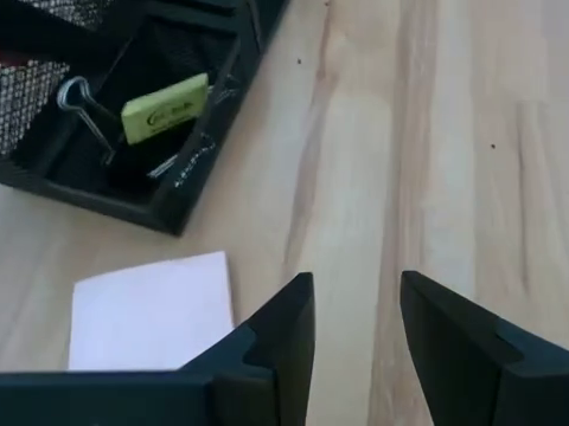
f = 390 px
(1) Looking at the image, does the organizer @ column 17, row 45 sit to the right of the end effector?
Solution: no
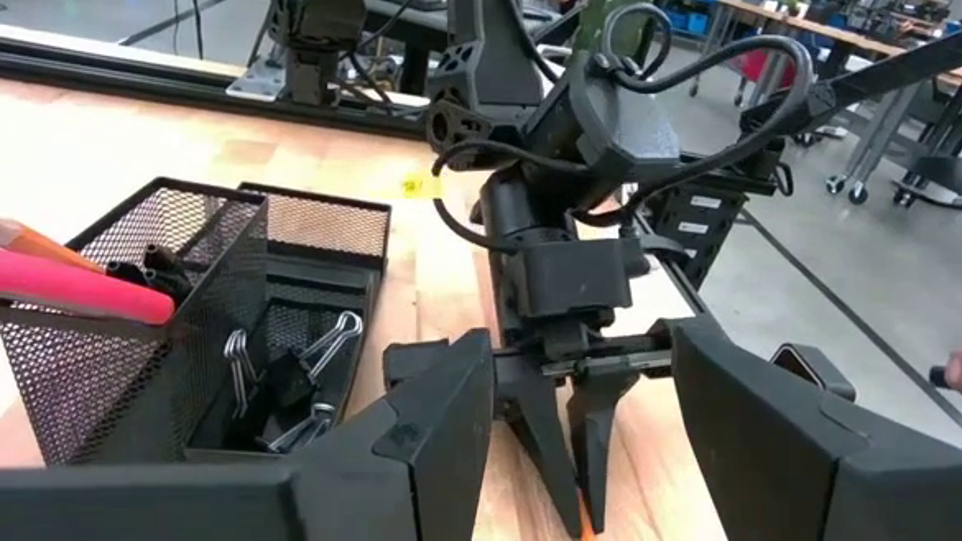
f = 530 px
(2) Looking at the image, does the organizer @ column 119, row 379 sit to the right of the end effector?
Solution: no
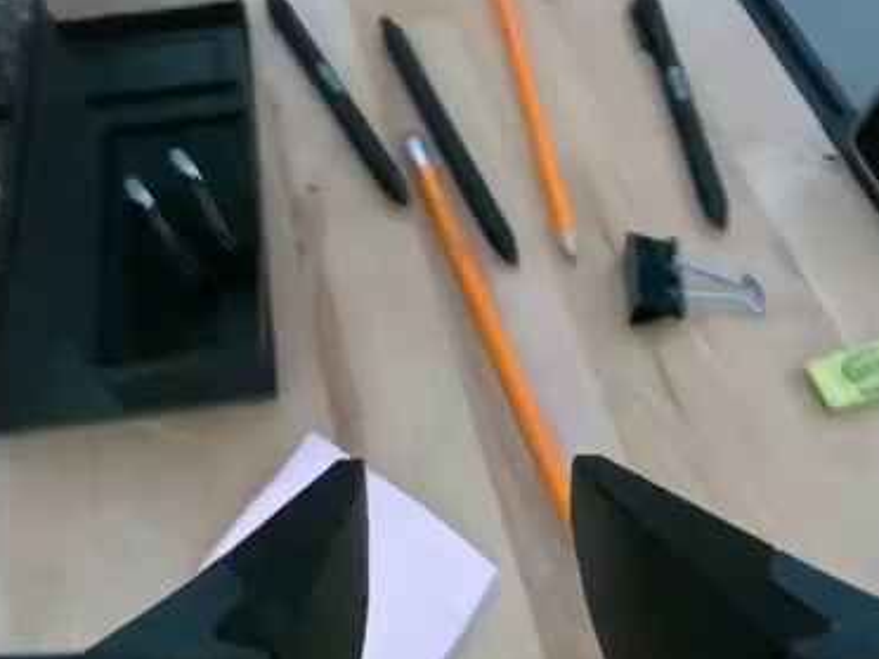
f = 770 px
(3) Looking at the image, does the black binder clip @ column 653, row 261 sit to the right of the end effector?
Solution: yes
